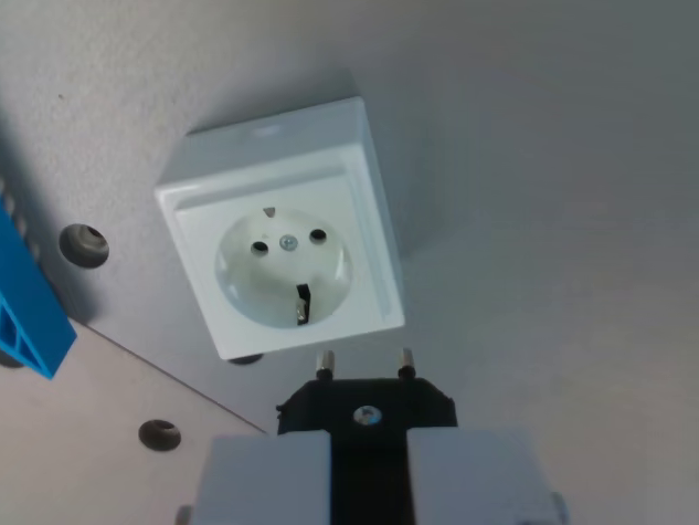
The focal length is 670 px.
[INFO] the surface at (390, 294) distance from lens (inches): 8
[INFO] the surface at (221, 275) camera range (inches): 8
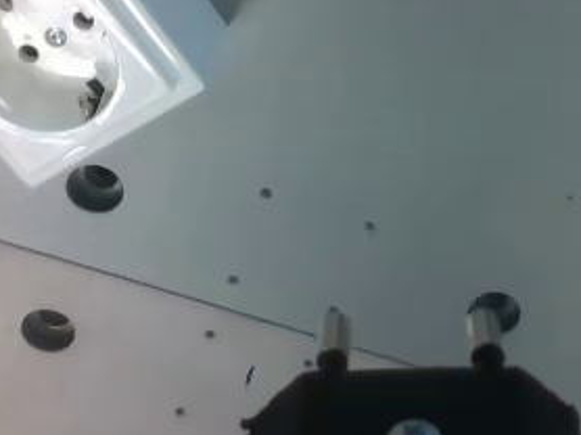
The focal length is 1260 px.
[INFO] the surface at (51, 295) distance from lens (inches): 17
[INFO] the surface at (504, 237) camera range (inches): 16
